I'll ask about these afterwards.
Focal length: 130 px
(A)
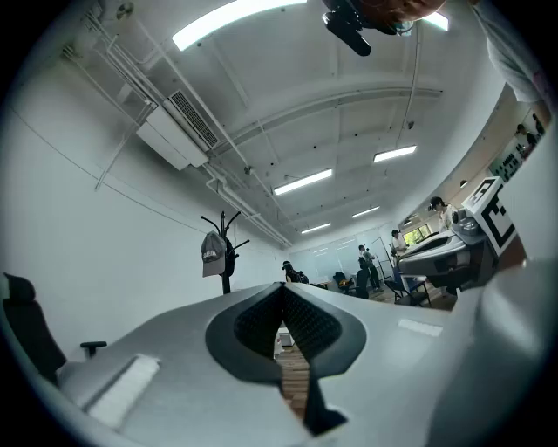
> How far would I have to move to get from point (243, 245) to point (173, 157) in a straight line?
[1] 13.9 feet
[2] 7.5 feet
[2] 7.5 feet
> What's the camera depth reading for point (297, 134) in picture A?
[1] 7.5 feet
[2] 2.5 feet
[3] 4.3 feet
[1] 7.5 feet
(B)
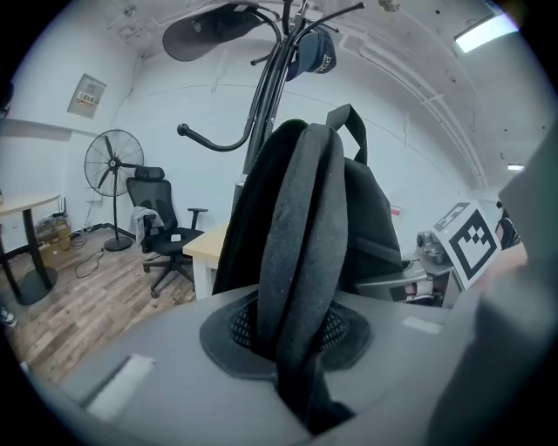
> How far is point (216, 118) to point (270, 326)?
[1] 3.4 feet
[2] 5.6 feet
[2] 5.6 feet
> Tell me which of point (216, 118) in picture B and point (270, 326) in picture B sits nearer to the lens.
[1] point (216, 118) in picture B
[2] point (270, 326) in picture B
[2] point (270, 326) in picture B
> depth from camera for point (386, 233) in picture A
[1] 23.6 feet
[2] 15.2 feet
[2] 15.2 feet
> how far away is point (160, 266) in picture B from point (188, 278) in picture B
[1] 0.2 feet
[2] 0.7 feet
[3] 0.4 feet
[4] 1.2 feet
[4] 1.2 feet
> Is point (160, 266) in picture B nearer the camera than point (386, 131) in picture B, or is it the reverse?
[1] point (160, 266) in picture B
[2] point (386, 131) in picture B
[1] point (160, 266) in picture B
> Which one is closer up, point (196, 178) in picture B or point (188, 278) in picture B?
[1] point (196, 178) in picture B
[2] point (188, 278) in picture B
[2] point (188, 278) in picture B
